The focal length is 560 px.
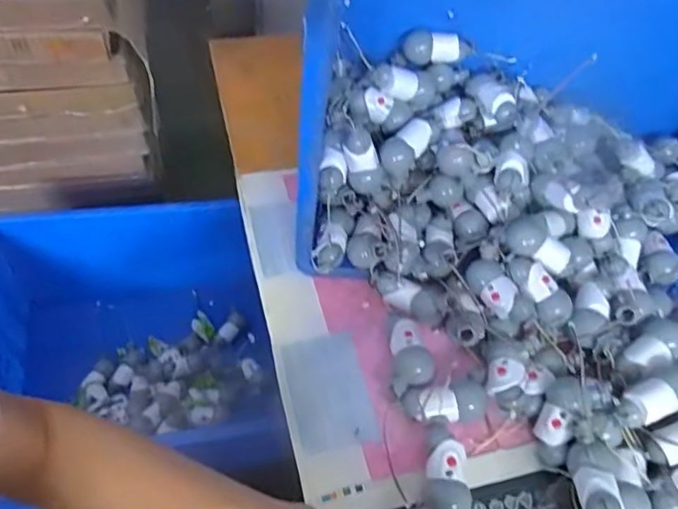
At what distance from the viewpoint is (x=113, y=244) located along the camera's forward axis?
958 millimetres

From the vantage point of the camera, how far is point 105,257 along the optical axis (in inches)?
38.44

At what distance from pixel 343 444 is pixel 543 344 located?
20.3 centimetres

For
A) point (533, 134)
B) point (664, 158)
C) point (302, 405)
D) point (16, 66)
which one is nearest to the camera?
point (302, 405)

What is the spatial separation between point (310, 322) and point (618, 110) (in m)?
0.478

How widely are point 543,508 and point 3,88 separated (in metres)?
0.949

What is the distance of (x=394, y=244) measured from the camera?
561 millimetres

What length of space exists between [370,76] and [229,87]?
28.4 cm

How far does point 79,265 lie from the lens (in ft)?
3.184

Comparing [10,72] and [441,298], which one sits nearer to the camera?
[441,298]

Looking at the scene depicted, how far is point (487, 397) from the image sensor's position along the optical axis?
0.497 m

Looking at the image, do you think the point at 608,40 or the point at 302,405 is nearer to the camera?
the point at 302,405

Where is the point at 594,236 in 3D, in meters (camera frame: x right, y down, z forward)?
(0.260, -0.018, 0.574)

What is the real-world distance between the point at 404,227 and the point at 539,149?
176 millimetres

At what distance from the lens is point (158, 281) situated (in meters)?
1.050

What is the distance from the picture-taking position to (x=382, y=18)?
0.622 meters

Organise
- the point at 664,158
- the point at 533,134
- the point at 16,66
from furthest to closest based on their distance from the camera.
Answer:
1. the point at 16,66
2. the point at 664,158
3. the point at 533,134

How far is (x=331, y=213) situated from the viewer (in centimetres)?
57.6

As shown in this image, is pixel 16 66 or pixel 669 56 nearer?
pixel 669 56

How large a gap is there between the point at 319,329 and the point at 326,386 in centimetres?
6.0

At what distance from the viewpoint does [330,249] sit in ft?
1.851

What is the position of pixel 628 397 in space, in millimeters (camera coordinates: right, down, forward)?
(239, 118, 465)

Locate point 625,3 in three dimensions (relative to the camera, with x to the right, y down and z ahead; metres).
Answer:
(0.317, -0.278, 0.623)
